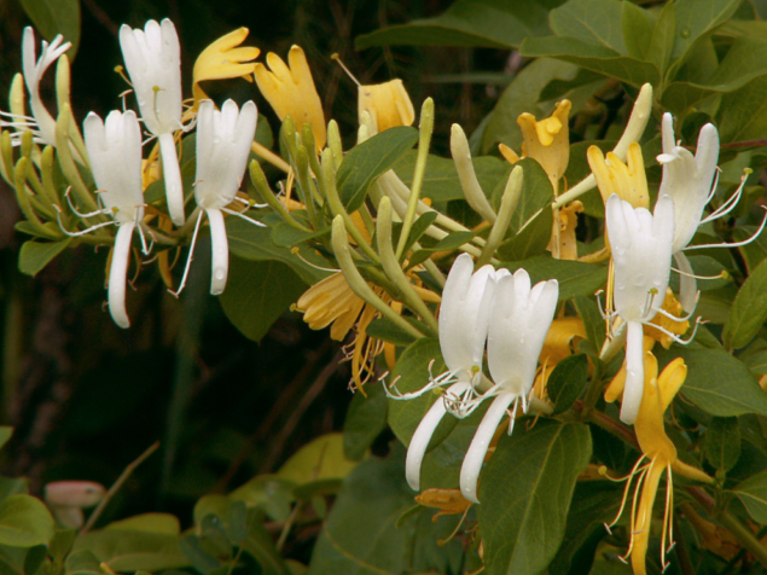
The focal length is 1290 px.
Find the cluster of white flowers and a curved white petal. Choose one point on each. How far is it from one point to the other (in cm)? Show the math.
Cluster of white flowers: at (660, 244), depth: about 20.6 cm
Curved white petal: at (482, 445), depth: about 21.1 cm
Gap across the image: about 4.3 cm
Depth gap = 21.1 - 20.6 = 0.5 cm
Total distance = sqrt(gap across the image^2 + depth gap^2) = sqrt(4.3^2 + 0.5^2) = 4.3 cm
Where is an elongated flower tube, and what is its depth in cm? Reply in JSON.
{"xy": [509, 360], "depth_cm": 20.9}
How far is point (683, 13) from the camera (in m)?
0.28
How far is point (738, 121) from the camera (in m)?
0.29
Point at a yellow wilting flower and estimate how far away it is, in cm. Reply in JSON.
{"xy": [657, 462], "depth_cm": 22.4}
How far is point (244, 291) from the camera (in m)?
0.30
